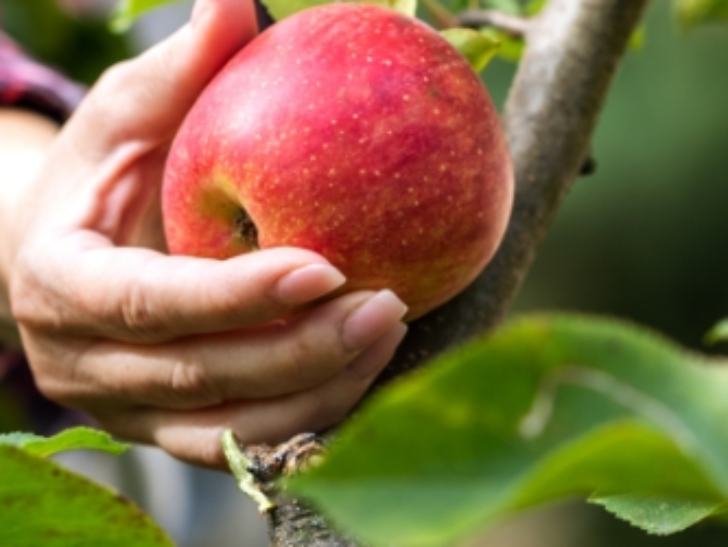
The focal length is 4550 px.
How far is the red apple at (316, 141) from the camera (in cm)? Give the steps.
Edges: (163, 170), (513, 168)
Actual size ≈ 7.2 cm
Apparent size = √((513 - 163)² + (170 - 168)²) = 350 px
Depth = focal length × actual size / apparent size = 4550 × 7.2 / 350 = 93.6 cm
